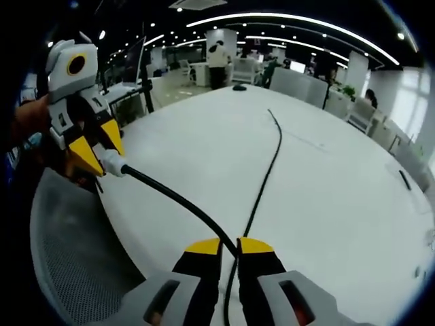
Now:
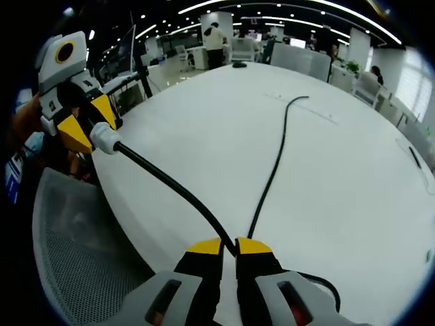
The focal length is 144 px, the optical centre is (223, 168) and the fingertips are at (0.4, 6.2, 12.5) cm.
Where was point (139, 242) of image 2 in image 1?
[132, 250]
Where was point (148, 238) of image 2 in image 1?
[141, 247]
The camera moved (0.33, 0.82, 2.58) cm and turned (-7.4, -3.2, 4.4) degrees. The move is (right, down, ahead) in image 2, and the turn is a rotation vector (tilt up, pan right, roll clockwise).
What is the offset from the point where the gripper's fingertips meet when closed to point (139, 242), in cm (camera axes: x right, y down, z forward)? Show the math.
Match in image 1: (132, 250)
Lens distortion: too large to triangulate
Depth ≈ 18.5 cm
Right of the camera ≈ -13.9 cm
Down from the camera ≈ 12.1 cm
From the fingertips = (right, down, depth) - fingertips = (-13.9, 12.1, 18.5) - (0.4, 6.2, 12.5) = (-14.3, 5.9, 6.0) cm
Would the fingertips close on that exact spot? no
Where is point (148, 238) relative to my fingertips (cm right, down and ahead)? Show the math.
Match in image 1: (141, 247)
Lens distortion: too large to triangulate
Depth ≈ 19.0 cm
Right of the camera ≈ -12.2 cm
Down from the camera ≈ 11.3 cm
From the fingertips = (right, down, depth) - fingertips = (-12.2, 11.3, 19.0) - (0.4, 6.2, 12.5) = (-12.6, 5.1, 6.5) cm
Would the fingertips close on that exact spot? no
